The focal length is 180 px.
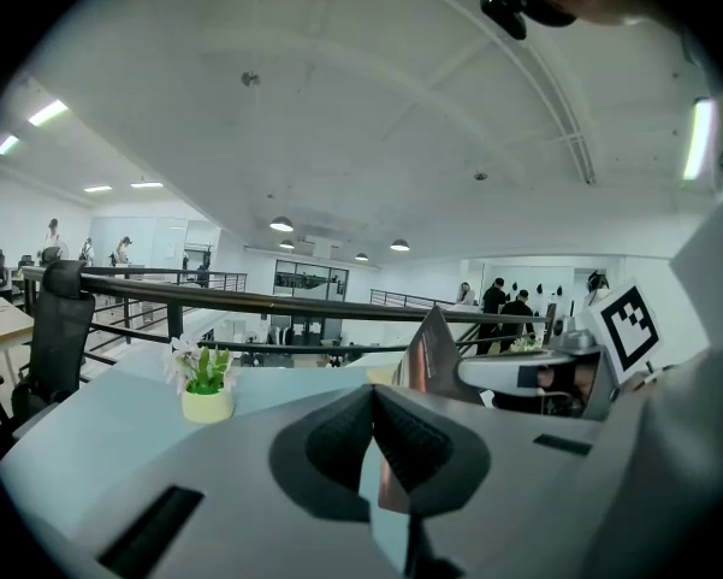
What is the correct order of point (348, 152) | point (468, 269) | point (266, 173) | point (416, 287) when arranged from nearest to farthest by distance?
point (348, 152) → point (266, 173) → point (468, 269) → point (416, 287)

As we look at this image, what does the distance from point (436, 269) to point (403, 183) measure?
2750mm

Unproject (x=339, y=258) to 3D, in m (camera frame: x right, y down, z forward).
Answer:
(-0.868, -1.254, 7.152)

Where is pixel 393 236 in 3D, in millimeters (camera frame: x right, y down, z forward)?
(1171, -1932, 6372)

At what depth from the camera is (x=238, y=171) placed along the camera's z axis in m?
3.10

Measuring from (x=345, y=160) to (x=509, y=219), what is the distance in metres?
3.46

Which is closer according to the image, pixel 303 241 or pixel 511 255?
pixel 511 255

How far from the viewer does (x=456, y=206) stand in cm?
409.5

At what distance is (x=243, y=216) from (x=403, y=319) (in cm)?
555.4

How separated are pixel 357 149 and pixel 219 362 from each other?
362.8 centimetres

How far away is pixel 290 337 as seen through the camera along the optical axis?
7.08 m

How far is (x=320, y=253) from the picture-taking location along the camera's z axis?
6.32 metres

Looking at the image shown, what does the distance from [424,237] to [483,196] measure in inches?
83.00

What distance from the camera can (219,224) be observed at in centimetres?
345.4

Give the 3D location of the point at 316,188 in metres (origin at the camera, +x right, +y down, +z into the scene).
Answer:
(-1.092, -2.466, 4.043)

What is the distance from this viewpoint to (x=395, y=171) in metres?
3.25

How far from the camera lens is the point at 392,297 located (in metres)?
6.73

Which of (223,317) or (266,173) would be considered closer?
(266,173)

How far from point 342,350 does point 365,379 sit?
24.5cm

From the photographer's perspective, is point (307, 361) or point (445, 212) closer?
point (445, 212)

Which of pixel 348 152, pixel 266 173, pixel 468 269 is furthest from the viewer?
pixel 468 269

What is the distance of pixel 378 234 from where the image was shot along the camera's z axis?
6.43 m

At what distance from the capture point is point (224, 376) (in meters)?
0.32
